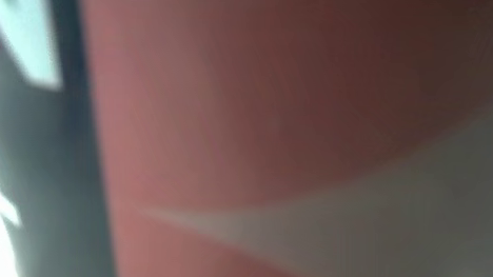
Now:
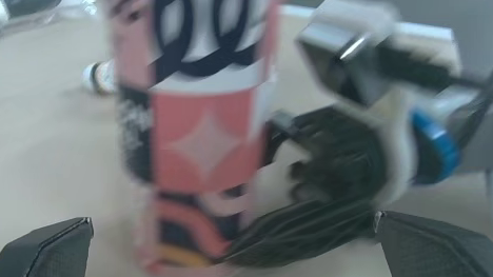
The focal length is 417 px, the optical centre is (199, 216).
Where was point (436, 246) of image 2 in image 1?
on the gripper
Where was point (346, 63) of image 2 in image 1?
out of view
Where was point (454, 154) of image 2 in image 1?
out of view
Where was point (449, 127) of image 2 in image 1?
out of view
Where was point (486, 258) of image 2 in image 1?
on the gripper
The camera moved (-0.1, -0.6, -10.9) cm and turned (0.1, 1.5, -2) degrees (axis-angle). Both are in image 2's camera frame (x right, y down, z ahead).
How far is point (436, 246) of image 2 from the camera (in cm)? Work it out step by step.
Match in image 1: it moves with the camera, so can't triangulate
Depth: about 7.6 cm
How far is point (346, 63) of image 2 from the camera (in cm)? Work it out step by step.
Match in image 1: out of view, so can't triangulate
Depth: about 18.8 cm
